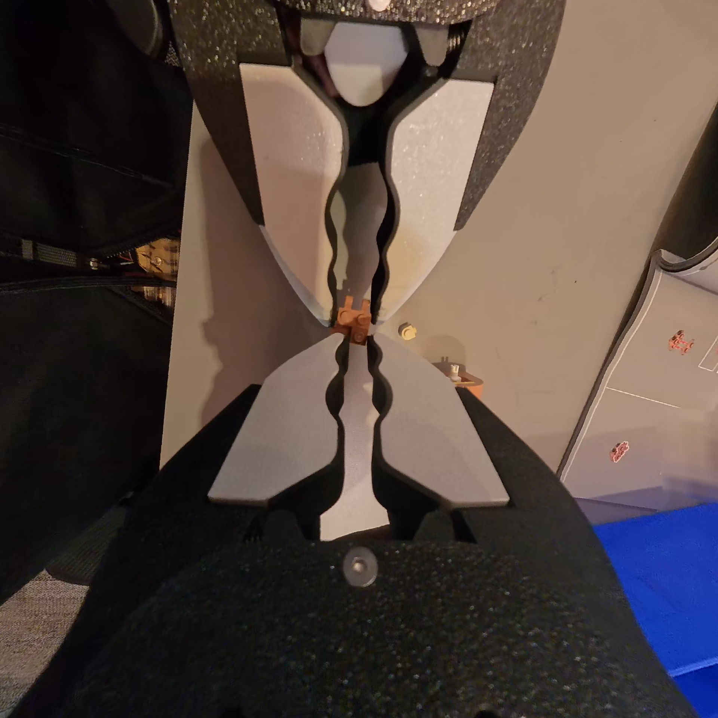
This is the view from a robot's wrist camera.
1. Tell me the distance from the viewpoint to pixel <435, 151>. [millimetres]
It's 91mm away.
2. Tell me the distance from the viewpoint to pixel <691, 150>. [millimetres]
It's 200mm away.
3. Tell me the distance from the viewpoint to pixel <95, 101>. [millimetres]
It's 169mm away.
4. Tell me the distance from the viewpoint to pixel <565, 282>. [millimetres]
It's 206mm away.
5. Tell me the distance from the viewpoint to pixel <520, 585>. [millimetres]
It's 48mm away.
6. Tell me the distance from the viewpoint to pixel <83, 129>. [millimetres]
It's 160mm away.
